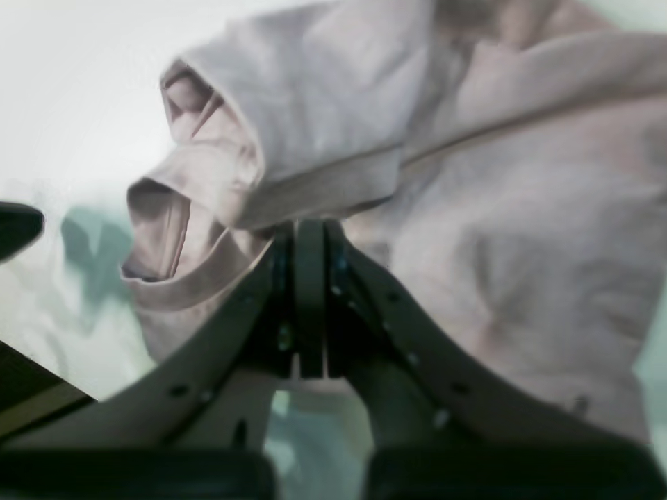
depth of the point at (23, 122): 26 centimetres.
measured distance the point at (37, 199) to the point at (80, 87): 9 centimetres.
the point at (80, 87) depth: 24 centimetres.
